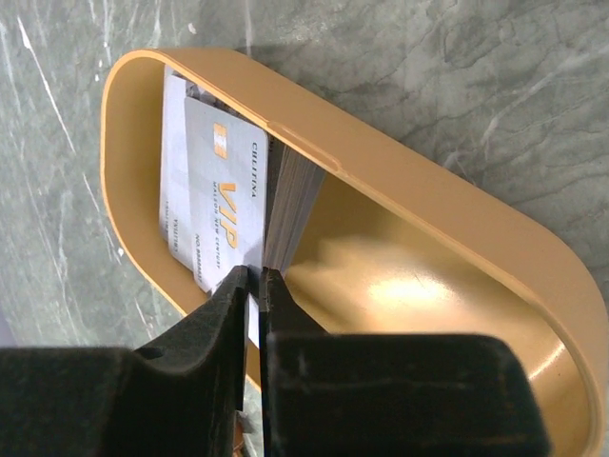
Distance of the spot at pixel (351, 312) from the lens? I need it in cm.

The spot at pixel (351, 312) sits 17.2 centimeters from the camera.

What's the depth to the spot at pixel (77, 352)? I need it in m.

The spot at pixel (77, 352) is at a depth of 0.033 meters.

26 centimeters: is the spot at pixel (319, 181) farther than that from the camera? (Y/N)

N

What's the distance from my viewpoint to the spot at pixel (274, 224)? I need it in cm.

The spot at pixel (274, 224) is at a depth of 14.5 centimeters.

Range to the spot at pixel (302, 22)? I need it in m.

The spot at pixel (302, 22) has a depth from the camera of 0.145 meters.

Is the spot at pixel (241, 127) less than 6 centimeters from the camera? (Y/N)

N

